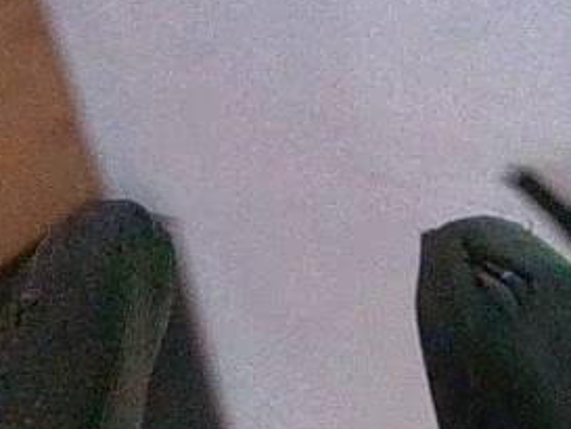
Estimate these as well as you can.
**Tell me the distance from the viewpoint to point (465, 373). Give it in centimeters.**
8.3 cm

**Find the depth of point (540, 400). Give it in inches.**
2.7 in

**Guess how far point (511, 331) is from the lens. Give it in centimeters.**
7.6 cm

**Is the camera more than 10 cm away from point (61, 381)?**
no

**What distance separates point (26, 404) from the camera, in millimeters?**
63 mm

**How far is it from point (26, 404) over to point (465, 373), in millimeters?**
42 mm

